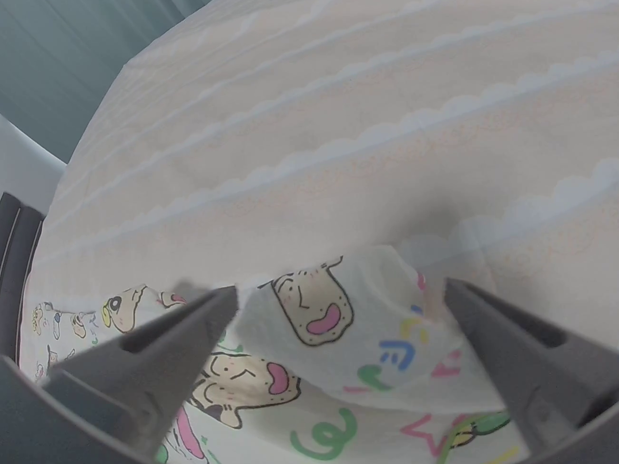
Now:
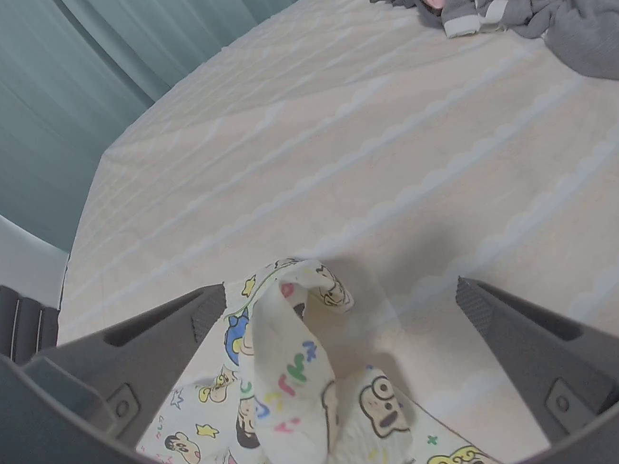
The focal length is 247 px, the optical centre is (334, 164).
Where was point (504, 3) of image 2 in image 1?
out of view
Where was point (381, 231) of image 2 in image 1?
[460, 128]
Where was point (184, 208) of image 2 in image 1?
[194, 98]
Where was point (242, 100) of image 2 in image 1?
[285, 1]
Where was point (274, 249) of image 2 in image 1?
[297, 138]
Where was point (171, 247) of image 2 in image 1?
[168, 138]
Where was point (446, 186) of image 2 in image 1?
[546, 92]
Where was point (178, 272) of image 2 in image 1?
[169, 163]
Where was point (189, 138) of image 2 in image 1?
[217, 37]
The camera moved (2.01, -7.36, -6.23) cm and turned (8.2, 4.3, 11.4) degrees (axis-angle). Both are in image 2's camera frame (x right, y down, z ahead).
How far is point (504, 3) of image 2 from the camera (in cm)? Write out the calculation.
Same point in image 1: out of view, so can't triangulate
Estimated depth ≈ 26.1 cm
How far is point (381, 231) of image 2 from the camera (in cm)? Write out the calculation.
Same point in image 1: (460, 128)
Lens distortion: too large to triangulate
Estimated depth ≈ 20.8 cm
